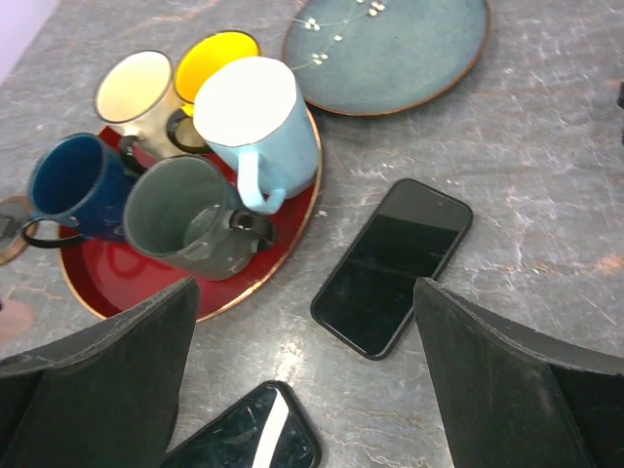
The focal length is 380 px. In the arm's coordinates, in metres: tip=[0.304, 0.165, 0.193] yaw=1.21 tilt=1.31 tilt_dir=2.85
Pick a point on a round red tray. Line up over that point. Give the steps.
Round red tray: pixel (102, 278)
Going straight down, the gripper lands at: (366, 348)
Error right in the image: about -0.272 m
Error up in the image: about 0.084 m
Image right, in the arm's axes = (cos(yaw), sin(yaw)) = (cos(1.21), sin(1.21)) = (0.353, 0.936)
Image up, in the arm's axes = (-sin(yaw), cos(yaw)) = (-0.936, 0.353)
Move = error right * image right + error up * image up = -0.272 * (0.353, 0.936) + 0.084 * (-0.936, 0.353) = (-0.175, -0.225) m
Goal = tip + move = (0.304, 0.165) + (-0.175, -0.225) = (0.129, -0.060) m
Distance to move = sqrt((-0.175)^2 + (-0.225)^2) = 0.285 m
Lined up before moving (within 0.02 m)? 0.285 >= 0.02, so no
